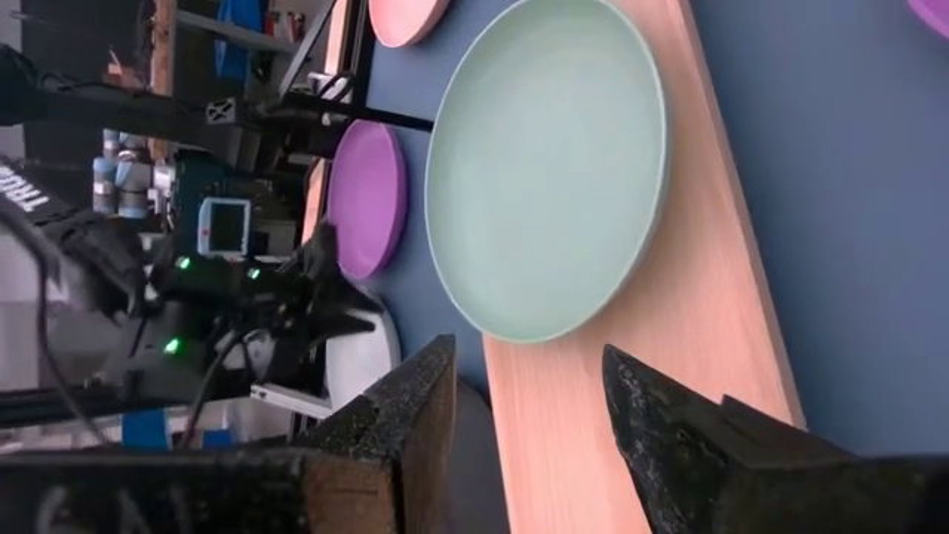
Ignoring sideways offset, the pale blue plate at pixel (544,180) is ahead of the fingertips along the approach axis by 20.1 centimeters.
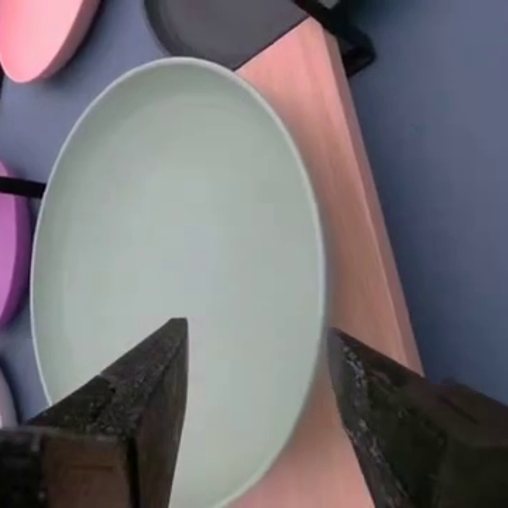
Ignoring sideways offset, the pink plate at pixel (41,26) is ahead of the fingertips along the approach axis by 38.7 centimeters.
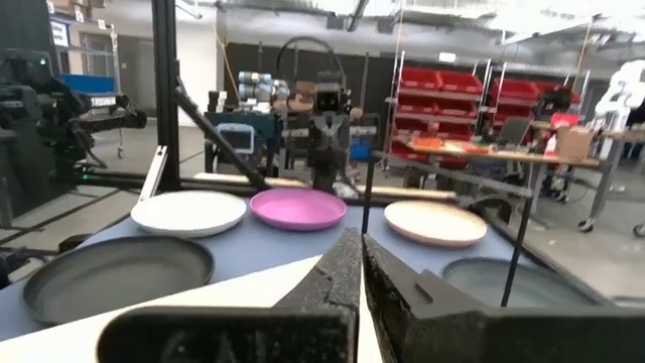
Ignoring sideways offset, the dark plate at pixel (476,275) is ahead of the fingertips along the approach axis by 29.6 centimeters.
